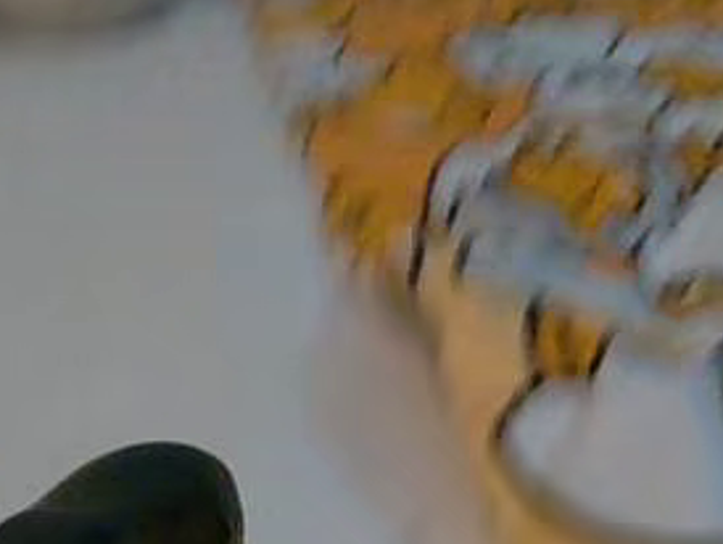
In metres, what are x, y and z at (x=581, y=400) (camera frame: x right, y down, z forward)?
(0.084, 0.049, 0.406)

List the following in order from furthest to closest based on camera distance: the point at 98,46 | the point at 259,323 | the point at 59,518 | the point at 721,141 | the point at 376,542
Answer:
the point at 98,46, the point at 721,141, the point at 259,323, the point at 376,542, the point at 59,518

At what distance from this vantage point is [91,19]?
1063 millimetres

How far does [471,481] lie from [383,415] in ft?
0.210

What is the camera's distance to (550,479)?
381 millimetres

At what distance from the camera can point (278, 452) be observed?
0.484 m

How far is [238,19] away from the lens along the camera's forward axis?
109.5 centimetres

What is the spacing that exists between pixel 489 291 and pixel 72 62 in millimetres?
656

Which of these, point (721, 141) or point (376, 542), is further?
point (721, 141)

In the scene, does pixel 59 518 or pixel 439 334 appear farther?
pixel 439 334

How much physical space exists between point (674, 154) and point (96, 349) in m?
0.390

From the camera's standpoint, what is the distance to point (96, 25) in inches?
42.09

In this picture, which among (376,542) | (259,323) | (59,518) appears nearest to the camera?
(59,518)

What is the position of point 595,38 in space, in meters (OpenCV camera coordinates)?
(0.204, -0.201, 0.958)

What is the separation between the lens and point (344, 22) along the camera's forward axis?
103.7 centimetres

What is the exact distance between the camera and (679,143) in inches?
28.90

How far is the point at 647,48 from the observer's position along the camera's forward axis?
92.9cm

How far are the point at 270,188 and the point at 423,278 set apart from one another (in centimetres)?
28.5

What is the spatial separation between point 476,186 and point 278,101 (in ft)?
0.814

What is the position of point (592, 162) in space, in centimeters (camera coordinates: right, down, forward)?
(15.1, -7.0, 71.0)

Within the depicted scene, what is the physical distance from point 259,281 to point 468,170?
170 millimetres

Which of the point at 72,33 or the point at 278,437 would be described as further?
the point at 72,33

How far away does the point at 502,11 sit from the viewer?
3.412 ft
